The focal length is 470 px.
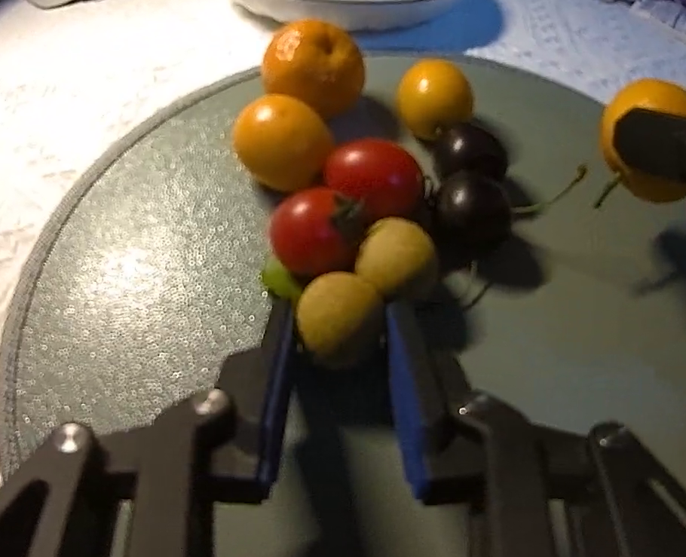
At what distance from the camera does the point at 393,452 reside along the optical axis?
121mm

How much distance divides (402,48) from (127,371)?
21.5 centimetres

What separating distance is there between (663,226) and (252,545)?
200 mm

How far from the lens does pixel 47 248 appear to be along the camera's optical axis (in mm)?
145

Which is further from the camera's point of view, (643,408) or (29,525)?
(643,408)

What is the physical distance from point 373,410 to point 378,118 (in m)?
0.128

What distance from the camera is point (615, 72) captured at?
245 millimetres

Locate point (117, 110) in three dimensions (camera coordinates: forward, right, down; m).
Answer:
(0.193, -0.110, -0.078)

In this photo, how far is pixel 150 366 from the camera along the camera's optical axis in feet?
0.419

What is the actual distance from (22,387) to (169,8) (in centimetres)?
25.9

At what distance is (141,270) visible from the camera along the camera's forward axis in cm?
14.5

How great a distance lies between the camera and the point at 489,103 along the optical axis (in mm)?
209

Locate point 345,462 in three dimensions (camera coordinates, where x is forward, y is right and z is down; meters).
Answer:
(0.119, 0.001, 0.050)

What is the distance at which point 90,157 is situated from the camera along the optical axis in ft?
0.573

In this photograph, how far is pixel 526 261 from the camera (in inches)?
6.21

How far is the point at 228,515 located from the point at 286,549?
1.7 centimetres

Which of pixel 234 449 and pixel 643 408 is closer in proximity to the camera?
pixel 234 449

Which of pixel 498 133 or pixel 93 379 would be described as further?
pixel 498 133

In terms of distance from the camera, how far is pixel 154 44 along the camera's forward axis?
22.9cm

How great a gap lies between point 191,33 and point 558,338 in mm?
252

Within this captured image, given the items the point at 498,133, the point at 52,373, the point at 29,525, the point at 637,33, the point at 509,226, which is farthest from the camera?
the point at 637,33

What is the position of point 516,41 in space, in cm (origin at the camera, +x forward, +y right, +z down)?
(25.5, 11.5, -14.9)

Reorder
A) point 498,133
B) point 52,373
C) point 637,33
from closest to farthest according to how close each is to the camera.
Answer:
point 52,373
point 498,133
point 637,33
